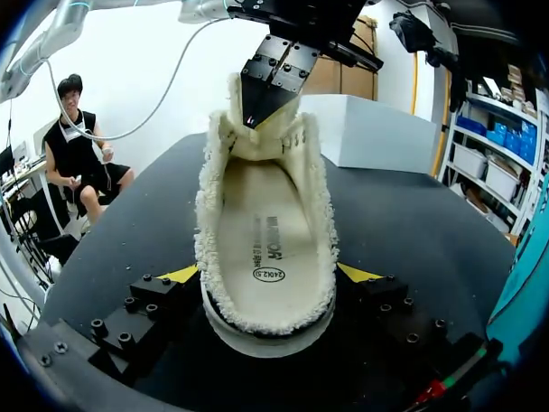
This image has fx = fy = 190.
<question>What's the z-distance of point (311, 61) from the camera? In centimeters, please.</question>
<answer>10.7 cm</answer>
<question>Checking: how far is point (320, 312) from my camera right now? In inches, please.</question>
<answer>2.9 in</answer>
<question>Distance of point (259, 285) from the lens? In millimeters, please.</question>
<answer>93 mm</answer>
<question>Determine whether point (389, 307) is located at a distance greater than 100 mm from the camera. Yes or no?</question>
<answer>no</answer>
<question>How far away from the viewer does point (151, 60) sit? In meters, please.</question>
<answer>0.964 m</answer>
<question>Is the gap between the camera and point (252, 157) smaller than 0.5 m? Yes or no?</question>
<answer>yes</answer>
